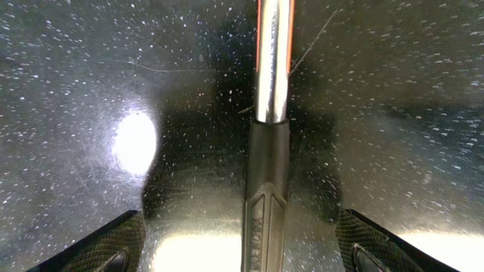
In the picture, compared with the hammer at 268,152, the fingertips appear lower.
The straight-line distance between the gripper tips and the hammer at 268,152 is 3.1 cm.
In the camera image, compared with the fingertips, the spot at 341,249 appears lower.
